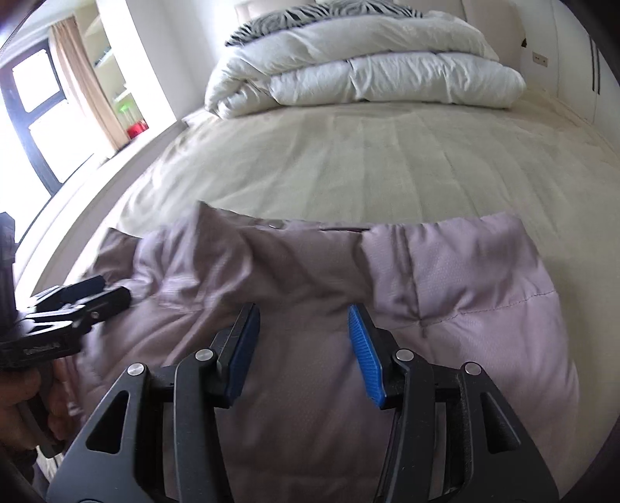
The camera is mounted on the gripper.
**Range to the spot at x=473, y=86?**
36.8 centimetres.

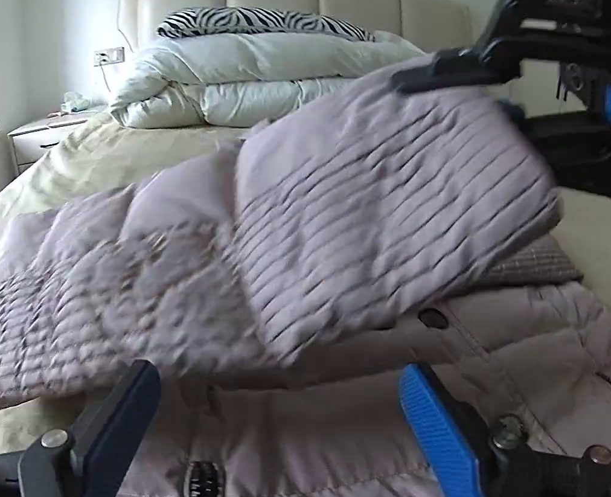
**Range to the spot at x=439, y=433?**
8.4 centimetres.

